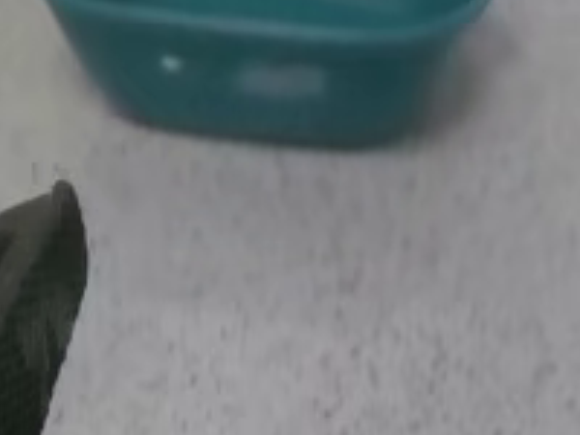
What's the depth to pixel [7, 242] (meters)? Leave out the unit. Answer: 0.111
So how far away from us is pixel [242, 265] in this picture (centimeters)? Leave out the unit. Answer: 38.8
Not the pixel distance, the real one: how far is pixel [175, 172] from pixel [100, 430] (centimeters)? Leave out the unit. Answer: 14.3
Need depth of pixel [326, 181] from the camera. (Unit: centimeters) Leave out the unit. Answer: 43.0
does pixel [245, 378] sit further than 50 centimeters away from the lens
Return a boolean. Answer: False
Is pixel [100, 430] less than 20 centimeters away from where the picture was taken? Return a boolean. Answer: False
